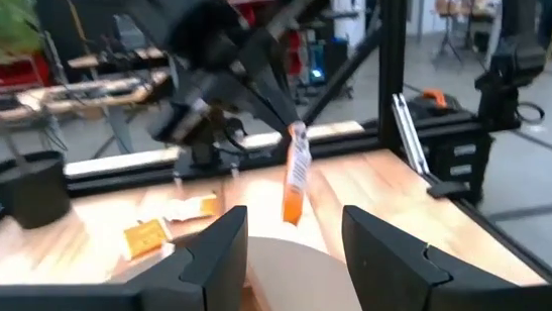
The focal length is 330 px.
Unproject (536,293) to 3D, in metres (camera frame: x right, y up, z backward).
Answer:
(0.032, -0.017, -0.040)

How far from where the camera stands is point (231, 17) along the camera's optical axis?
252mm

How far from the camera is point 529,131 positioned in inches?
106.05

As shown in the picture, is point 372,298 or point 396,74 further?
point 396,74

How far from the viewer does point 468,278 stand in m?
0.061

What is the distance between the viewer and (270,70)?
25.1 cm

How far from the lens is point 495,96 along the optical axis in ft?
2.172

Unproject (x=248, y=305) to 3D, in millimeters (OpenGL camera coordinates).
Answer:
(-26, -143, -307)

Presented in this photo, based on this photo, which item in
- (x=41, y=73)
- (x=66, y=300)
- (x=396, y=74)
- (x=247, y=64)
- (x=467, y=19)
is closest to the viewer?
(x=66, y=300)

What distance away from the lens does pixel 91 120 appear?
3.507m

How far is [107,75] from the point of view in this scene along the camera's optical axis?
10.291 feet

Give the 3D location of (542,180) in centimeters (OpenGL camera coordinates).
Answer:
(164.0, -15.3, -203.5)

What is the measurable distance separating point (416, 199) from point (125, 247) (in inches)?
16.78

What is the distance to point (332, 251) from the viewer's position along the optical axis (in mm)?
403

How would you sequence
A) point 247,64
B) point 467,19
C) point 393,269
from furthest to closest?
point 467,19, point 247,64, point 393,269

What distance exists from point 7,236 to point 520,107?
99.7 centimetres

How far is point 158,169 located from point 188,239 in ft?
1.097

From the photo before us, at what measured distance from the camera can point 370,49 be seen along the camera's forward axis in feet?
1.896

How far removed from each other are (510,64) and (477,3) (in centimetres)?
439.7

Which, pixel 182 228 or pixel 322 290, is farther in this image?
pixel 182 228

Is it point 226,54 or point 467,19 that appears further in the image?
point 467,19

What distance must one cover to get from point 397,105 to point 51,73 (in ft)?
13.400

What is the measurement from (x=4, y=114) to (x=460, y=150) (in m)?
2.081
